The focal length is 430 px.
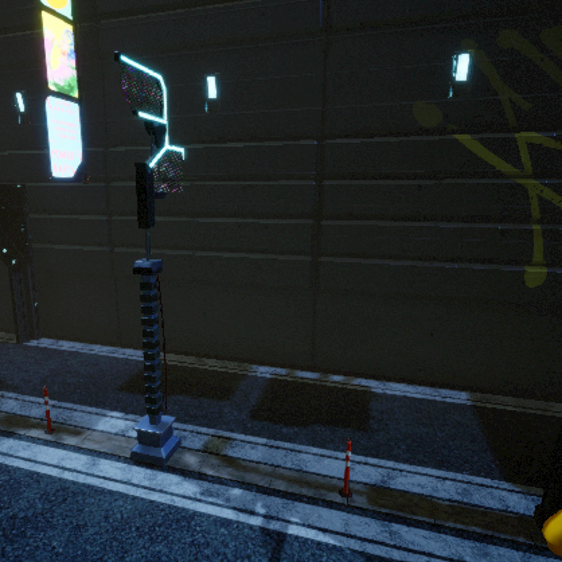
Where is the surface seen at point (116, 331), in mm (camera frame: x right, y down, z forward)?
(-5215, 1587, 12937)

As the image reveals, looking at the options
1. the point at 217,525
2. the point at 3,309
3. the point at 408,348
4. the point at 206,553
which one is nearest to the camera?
the point at 206,553

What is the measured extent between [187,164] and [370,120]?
4.64 meters

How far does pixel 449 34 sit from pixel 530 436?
8458 millimetres

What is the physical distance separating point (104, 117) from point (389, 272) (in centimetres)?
876

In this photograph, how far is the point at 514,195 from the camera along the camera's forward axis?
392 inches

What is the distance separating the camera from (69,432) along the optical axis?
320 inches

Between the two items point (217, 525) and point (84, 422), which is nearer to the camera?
point (217, 525)

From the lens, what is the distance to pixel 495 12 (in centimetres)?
948

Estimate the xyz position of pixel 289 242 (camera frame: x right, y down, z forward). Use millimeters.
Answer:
(152, -967, 11098)

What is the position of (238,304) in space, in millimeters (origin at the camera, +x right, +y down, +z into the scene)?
(-1246, 665, 11934)

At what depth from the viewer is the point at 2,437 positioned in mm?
7873

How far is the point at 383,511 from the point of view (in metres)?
6.68

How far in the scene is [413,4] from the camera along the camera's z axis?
9597mm

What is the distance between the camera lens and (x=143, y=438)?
744 centimetres

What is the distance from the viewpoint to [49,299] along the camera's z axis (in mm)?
13226

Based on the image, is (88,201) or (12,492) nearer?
(12,492)

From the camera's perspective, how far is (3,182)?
12.7m

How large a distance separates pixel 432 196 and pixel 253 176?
4.24m

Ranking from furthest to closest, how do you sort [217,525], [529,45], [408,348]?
[408,348]
[529,45]
[217,525]

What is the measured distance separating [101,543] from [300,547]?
2745mm

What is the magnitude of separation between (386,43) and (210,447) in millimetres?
9396

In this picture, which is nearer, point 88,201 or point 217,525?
point 217,525
